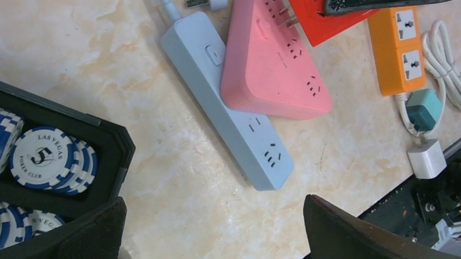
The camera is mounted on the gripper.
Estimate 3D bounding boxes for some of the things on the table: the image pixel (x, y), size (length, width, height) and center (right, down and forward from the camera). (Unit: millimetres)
1. blue power strip: [193, 45]; [170, 49, 38]; [-1, -18, 281] mm

